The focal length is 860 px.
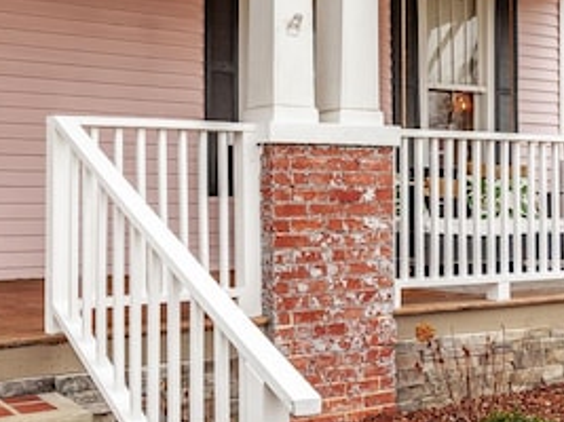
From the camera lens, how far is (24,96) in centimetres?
532

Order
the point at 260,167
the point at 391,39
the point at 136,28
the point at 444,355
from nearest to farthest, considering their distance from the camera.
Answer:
the point at 260,167 < the point at 444,355 < the point at 136,28 < the point at 391,39

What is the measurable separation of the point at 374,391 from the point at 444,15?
14.0ft

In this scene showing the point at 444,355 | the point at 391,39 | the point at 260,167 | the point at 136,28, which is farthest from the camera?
the point at 391,39

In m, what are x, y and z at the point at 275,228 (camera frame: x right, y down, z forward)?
(-0.04, 0.08, 3.90)

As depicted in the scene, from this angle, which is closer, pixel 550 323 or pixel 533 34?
pixel 550 323

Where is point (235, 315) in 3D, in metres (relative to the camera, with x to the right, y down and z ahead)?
(-0.13, 0.28, 2.34)

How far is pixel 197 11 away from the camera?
6055 millimetres

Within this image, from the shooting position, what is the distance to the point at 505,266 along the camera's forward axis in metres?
4.98

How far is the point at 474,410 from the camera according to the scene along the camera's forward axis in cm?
457

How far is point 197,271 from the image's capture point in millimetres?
2562

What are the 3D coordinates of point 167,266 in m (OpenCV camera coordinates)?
(-0.35, 0.17, 2.63)

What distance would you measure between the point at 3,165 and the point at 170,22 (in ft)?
5.20

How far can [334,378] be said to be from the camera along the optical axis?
13.4 feet

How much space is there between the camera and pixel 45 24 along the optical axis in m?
5.38

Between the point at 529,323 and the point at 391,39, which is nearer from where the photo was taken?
the point at 529,323

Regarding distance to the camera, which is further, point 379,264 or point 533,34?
point 533,34

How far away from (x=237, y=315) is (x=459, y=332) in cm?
270

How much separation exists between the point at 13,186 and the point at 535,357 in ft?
10.8

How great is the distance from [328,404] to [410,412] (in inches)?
25.1

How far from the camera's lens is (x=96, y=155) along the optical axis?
3.13 metres

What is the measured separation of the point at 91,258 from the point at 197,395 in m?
0.92

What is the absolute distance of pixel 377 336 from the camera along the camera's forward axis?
13.9 ft
